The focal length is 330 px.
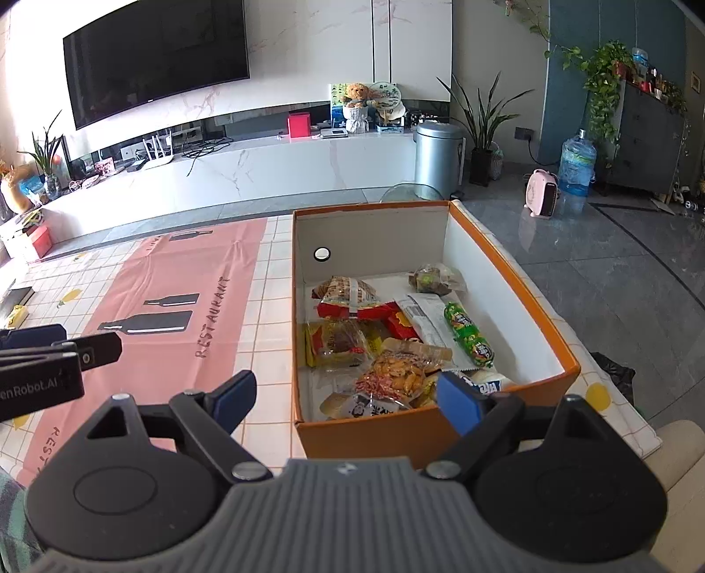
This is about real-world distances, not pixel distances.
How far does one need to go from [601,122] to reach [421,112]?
1.450 m

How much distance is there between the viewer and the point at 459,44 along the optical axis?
4.991 ft

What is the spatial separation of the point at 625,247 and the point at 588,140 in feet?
3.034

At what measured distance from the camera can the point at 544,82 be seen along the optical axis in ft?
5.467

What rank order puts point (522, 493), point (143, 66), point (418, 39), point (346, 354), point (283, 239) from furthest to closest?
point (418, 39)
point (143, 66)
point (283, 239)
point (346, 354)
point (522, 493)

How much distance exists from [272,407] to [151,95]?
197.2 cm

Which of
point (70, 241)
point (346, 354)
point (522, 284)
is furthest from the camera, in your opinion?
point (70, 241)

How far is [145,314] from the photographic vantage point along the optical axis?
0.445 metres

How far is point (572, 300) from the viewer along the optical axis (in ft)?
3.477

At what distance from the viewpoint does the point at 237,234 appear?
2.007 ft

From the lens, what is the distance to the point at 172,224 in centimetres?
162.7

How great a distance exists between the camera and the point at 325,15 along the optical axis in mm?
1350

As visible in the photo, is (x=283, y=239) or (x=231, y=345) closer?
(x=231, y=345)

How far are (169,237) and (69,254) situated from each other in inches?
63.98

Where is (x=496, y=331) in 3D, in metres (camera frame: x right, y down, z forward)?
(0.168, 0.039, 0.346)

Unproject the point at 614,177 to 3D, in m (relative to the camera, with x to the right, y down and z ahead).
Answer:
(2.131, -0.952, 1.857)

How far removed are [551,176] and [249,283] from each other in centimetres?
173.2

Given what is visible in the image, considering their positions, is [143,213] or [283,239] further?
[143,213]

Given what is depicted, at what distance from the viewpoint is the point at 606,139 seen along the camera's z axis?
169.8cm

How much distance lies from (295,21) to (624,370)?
208.1 centimetres

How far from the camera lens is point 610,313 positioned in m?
0.987

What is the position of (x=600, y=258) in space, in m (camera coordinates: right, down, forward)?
(1.249, -0.192, 1.274)

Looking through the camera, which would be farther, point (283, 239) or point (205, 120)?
point (205, 120)
